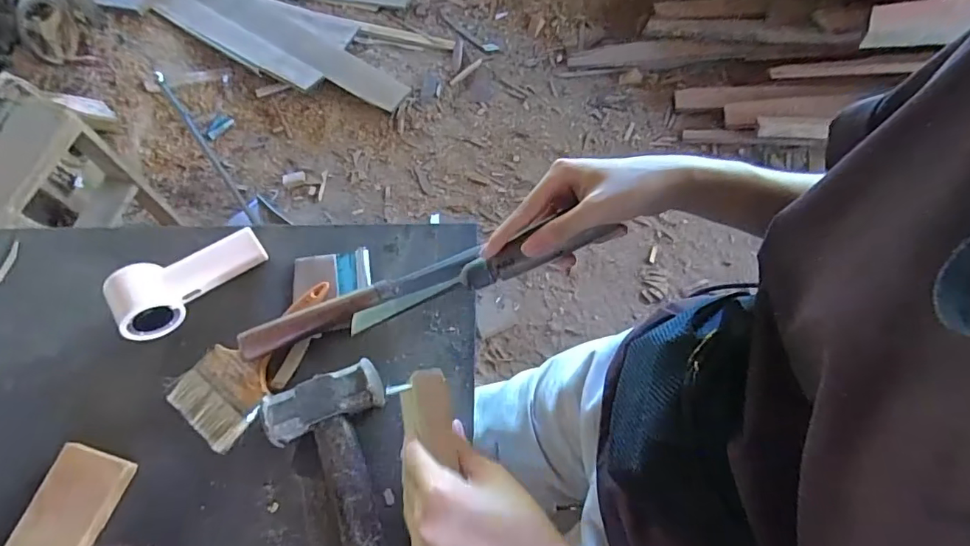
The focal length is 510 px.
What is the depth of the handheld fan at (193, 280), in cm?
55.5
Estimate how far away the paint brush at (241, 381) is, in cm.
53.7
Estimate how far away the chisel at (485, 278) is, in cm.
40.7
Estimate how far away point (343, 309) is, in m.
0.526
